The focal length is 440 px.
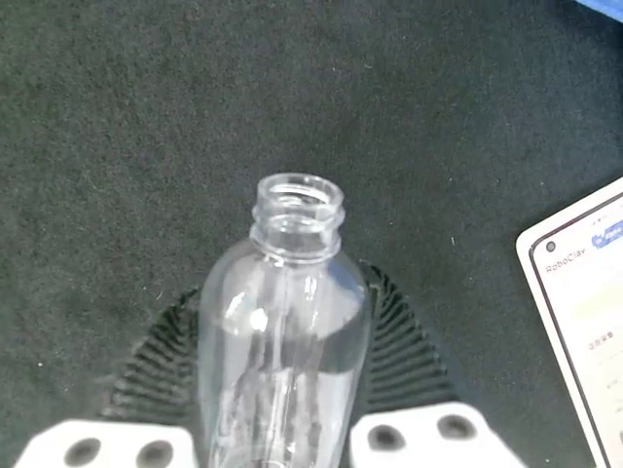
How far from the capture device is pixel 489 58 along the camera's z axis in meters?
0.188

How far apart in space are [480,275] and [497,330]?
28 mm

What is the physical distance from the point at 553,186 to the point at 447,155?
0.053 metres

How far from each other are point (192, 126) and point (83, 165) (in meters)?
0.044

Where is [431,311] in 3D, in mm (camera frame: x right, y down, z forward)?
(57, 37, 201)

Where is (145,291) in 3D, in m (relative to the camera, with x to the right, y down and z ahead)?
(-0.066, 0.025, 0.181)

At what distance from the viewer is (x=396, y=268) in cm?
19.6

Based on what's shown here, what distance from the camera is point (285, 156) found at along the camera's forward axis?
0.182 m

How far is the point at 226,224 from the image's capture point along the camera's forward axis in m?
0.182

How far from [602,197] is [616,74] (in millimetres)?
55

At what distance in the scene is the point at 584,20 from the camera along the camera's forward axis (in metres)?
0.191

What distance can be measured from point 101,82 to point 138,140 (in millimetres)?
25

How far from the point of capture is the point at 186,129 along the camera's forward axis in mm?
175

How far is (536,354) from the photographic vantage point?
21.1 centimetres

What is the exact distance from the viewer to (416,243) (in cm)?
19.5

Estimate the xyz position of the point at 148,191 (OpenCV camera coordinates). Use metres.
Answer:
(-0.063, -0.015, 0.176)

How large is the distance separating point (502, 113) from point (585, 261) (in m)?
0.080

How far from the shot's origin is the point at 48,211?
0.564 ft
